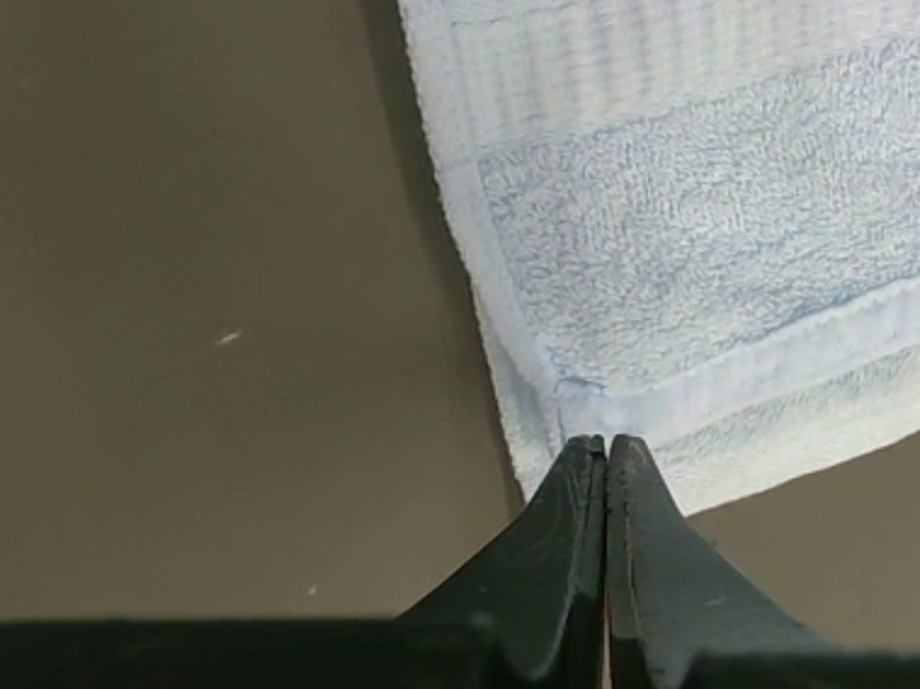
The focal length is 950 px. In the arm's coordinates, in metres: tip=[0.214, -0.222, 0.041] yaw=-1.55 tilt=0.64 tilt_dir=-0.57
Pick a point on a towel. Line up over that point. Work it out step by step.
Towel: at (870, 93)
Spot straight below the gripper: (552, 400)
Error right in the image ≈ 0.061 m
Error up in the image ≈ 0.052 m
Image right, in the arm's axes = (cos(yaw), sin(yaw)) = (cos(-1.55), sin(-1.55)) = (0.021, -1.000)
Image up, in the arm's axes = (-sin(yaw), cos(yaw)) = (1.000, 0.021)
Move = error right · image right + error up · image up = 0.061 · (0.021, -1.000) + 0.052 · (1.000, 0.021) = (0.053, -0.060) m
New position = tip + move = (0.214, -0.222) + (0.053, -0.060) = (0.267, -0.282) m
Distance to move = √(0.053² + (-0.060)²) = 0.080 m
Lined up to begin with (within 0.02 m)? 0.080 ≥ 0.02, so no
